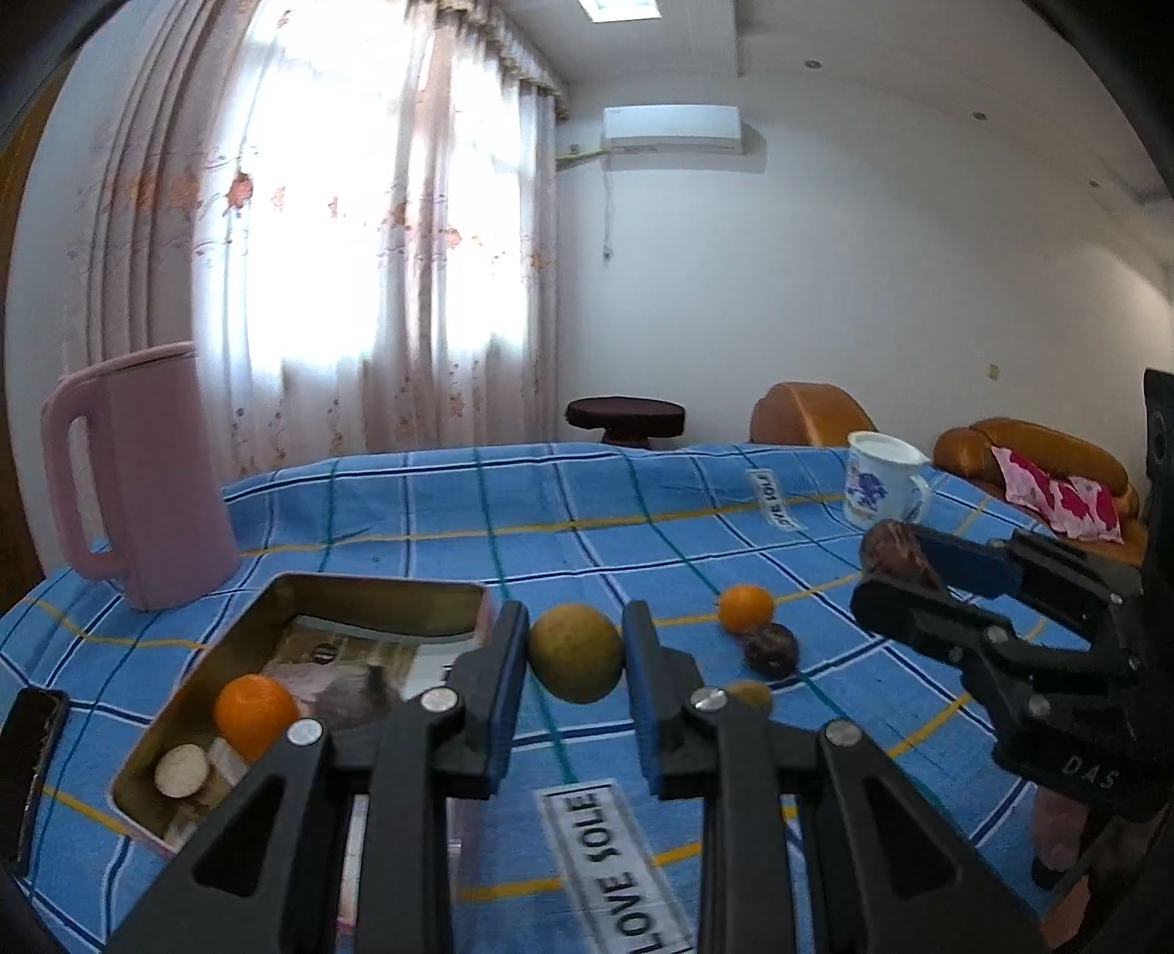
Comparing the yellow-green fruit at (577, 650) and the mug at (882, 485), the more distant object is the mug.
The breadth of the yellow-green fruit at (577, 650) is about 2.4 cm.
